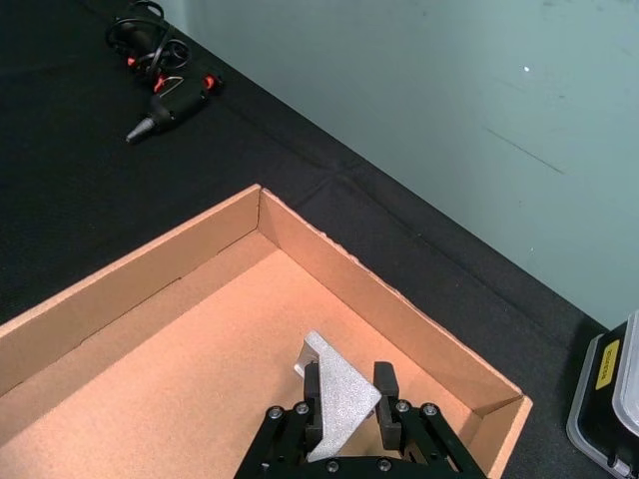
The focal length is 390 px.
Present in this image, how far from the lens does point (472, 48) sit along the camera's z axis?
503 millimetres

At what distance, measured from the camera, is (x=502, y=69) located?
49.1cm

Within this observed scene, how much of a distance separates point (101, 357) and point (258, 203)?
0.420 ft

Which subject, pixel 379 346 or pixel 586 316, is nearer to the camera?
pixel 379 346

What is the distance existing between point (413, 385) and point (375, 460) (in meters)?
0.13

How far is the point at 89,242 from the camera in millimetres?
252

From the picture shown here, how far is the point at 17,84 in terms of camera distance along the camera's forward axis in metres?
0.34

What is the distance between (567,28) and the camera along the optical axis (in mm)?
428

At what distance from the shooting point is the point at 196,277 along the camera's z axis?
0.814 ft

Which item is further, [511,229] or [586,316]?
[511,229]

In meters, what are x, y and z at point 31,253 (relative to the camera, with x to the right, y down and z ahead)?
(-0.176, 0.008, 0.239)

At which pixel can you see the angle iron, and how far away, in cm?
(339, 404), 14.2 cm

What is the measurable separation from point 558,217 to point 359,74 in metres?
0.37

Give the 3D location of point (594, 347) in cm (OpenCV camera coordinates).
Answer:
(18.8, 7.3, 26.5)

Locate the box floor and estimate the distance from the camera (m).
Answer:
(201, 370), 0.212 m

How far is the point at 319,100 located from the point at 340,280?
55.7 cm

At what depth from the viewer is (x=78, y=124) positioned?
31.9 cm

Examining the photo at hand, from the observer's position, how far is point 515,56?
0.47 m

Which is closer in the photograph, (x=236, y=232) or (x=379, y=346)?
(x=379, y=346)
